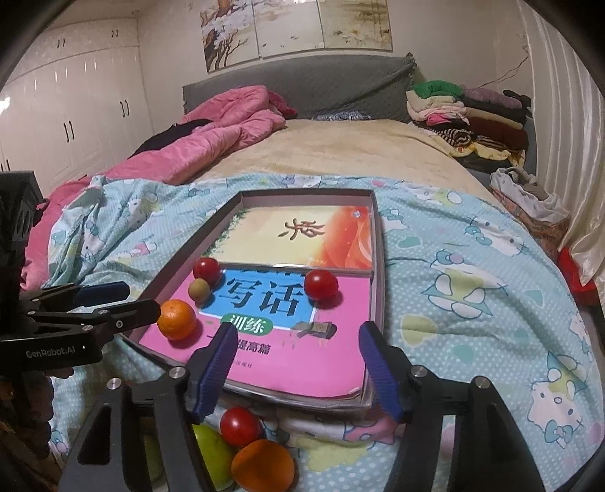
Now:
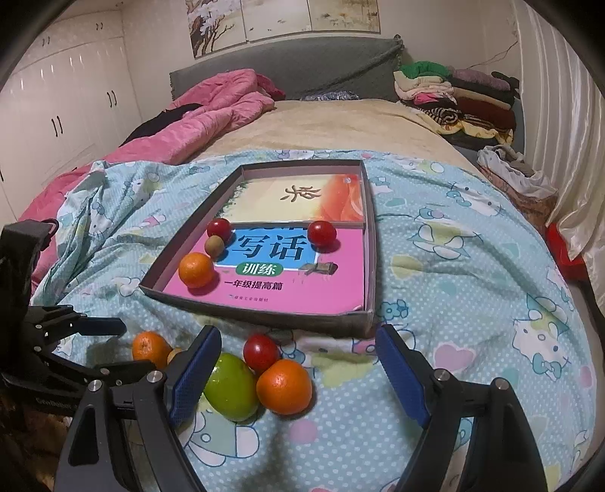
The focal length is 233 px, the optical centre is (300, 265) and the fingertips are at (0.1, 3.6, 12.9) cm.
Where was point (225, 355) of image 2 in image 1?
[202, 426]
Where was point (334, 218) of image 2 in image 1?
[337, 263]
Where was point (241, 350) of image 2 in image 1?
[218, 423]
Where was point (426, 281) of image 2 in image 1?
[440, 346]
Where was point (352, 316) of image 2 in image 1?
[346, 409]
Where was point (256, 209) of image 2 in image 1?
[250, 245]
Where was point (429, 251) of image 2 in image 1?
[446, 309]
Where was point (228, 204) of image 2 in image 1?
[221, 237]
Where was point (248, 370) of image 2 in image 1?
[225, 444]
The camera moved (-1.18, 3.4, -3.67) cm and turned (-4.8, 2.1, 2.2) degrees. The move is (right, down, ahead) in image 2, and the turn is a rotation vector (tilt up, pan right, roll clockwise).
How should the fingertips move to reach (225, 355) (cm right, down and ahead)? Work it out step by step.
Same point in image 1: (202, 426)
Lens distortion: too large to triangulate
Depth ≈ 16.2 cm
Right of the camera ≈ -5.7 cm
Down from the camera ≈ 6.9 cm
From the fingertips = (right, down, depth) - fingertips = (-5.7, 6.9, 16.2) - (0.1, 3.6, 12.9) = (-5.8, 3.3, 3.3) cm
Is that point where the fingertips would close? no
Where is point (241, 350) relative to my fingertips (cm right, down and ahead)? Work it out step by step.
Same point in image 1: (218, 423)
Lens distortion: too large to triangulate
Depth ≈ 18.1 cm
Right of the camera ≈ -4.9 cm
Down from the camera ≈ 7.1 cm
From the fingertips = (right, down, depth) - fingertips = (-4.9, 7.1, 18.1) - (0.1, 3.6, 12.9) = (-5.0, 3.5, 5.2) cm
Is that point where the fingertips would close? no
